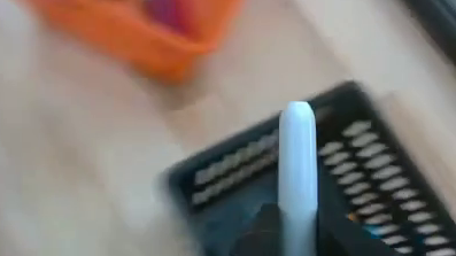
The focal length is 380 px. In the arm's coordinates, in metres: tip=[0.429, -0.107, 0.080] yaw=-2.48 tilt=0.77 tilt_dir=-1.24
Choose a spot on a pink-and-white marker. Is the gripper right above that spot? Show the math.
Pink-and-white marker: pixel (296, 173)
Spot straight below the gripper: (298, 218)
Gap right in the picture ≈ -0.004 m
Gap up in the picture ≈ 0.009 m
Picture right, in the arm's axes = (cos(yaw), sin(yaw)) = (cos(-2.48), sin(-2.48)) = (-0.789, -0.614)
Picture up, in the arm's axes = (-sin(yaw), cos(yaw)) = (0.614, -0.789)
Move = gap right · picture right + gap up · picture up = -0.004 · (-0.789, -0.614) + 0.009 · (0.614, -0.789) = (0.009, -0.005) m
Goal = tip + move = (0.429, -0.107) + (0.009, -0.005) = (0.438, -0.112) m
Distance to move = √(0.009² + (-0.005)²) = 0.010 m
Lined up (within 0.02 m)? 0.010 < 0.02, so yes
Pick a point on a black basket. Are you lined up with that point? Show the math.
Black basket: pixel (376, 209)
Spot straight below the gripper: (298, 218)
Gap right in the picture ≈ 0.078 m
Gap up in the picture ≈ 0.023 m
Picture right, in the arm's axes = (cos(yaw), sin(yaw)) = (cos(-2.48), sin(-2.48)) = (-0.789, -0.614)
Picture up, in the arm's axes = (-sin(yaw), cos(yaw)) = (0.614, -0.789)
Move = gap right · picture right + gap up · picture up = 0.078 · (-0.789, -0.614) + 0.023 · (0.614, -0.789) = (-0.047, -0.066) m
Goal = tip + move = (0.429, -0.107) + (-0.047, -0.066) = (0.382, -0.173) m
Distance to move = √((-0.047)² + (-0.066)²) = 0.081 m
Lined up (within 0.02 m)? 0.081 ≥ 0.02, so no
